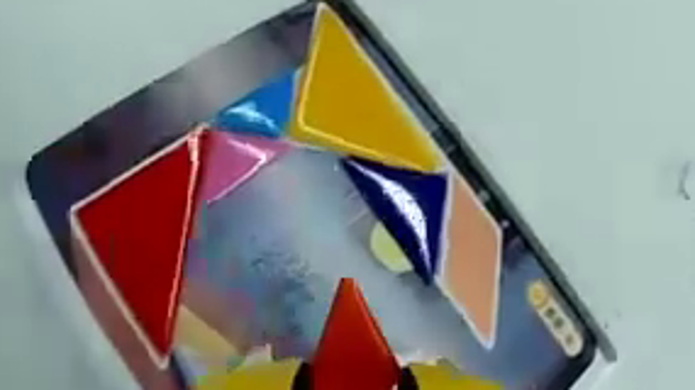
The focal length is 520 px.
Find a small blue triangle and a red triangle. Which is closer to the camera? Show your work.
Small blue triangle: pixel (406, 196), depth ~ 19.4 cm
Red triangle: pixel (135, 220), depth ~ 16.9 cm
Comparison: 16.9 < 19.4
Closer to the camera: red triangle
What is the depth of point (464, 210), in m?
0.197
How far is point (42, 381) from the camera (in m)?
0.156
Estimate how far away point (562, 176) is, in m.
0.238
